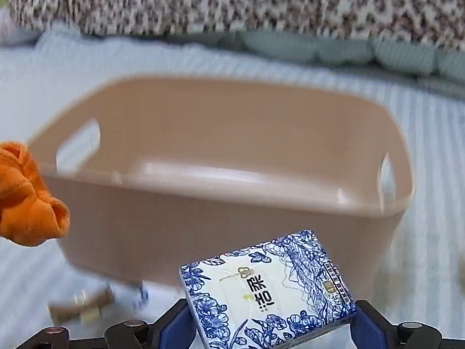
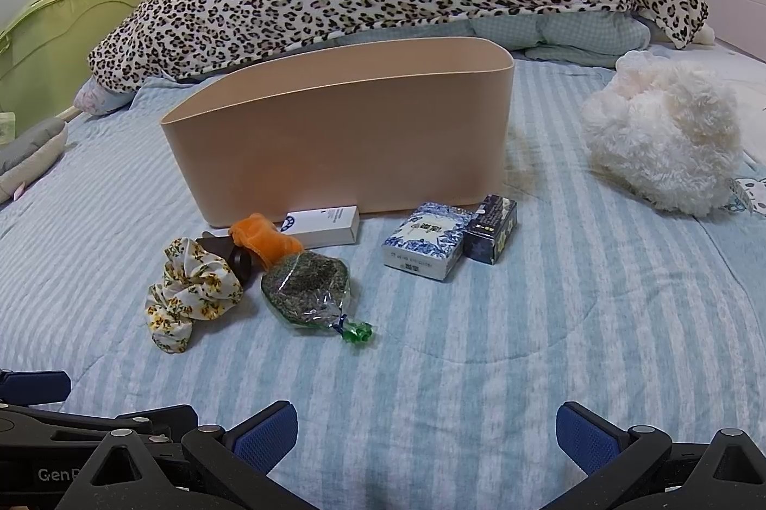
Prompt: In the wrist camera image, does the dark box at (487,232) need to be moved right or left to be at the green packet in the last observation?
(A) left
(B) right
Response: A

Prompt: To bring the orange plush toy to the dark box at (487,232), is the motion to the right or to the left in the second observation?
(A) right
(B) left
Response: A

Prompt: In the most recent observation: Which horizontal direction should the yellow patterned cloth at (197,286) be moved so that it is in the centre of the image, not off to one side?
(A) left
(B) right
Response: B

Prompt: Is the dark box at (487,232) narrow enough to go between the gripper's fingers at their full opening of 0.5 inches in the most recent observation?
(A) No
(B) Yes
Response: A

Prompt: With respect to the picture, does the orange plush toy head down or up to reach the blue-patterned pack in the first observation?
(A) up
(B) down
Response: B

